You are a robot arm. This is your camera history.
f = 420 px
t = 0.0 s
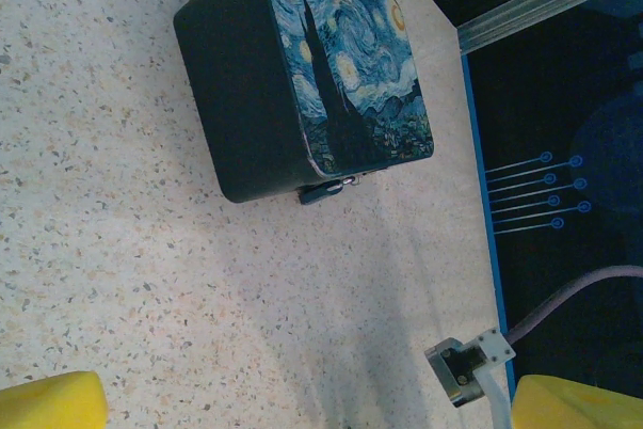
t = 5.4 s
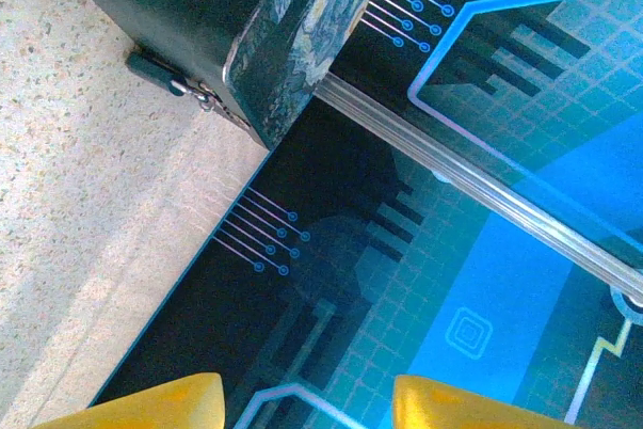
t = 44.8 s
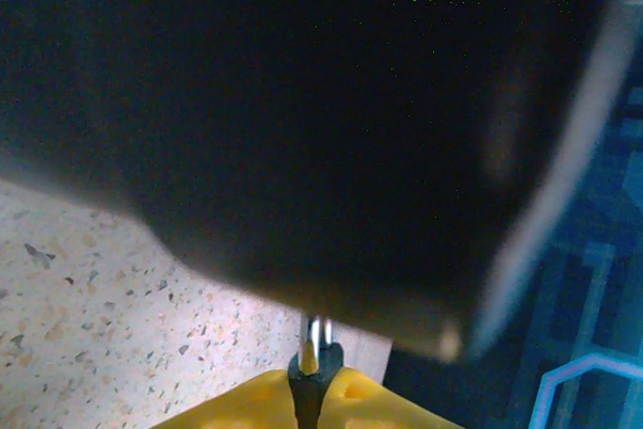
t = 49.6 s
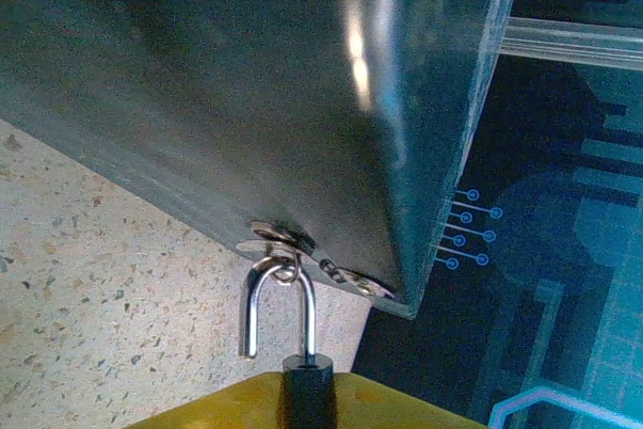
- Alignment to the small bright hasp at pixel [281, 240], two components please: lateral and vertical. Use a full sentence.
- To center the small bright hasp at pixel [281, 240] on the tool axis, the gripper moves 0.6 cm to the left and 3.1 cm up.
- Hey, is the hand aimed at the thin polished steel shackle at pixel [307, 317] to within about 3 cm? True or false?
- True.
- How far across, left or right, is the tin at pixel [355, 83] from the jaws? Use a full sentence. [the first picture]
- With respect to the gripper tips, the lateral displacement of the tin at pixel [355, 83] is 2.8 cm to the right.
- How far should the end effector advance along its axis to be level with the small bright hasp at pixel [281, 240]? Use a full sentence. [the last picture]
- Counting only the direction the gripper points, the small bright hasp at pixel [281, 240] is ahead of the jaw tips by 1.6 cm.
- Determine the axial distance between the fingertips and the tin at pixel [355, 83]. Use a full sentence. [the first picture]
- The fingertips would draw even with the tin at pixel [355, 83] after a forward move of 20.5 cm.
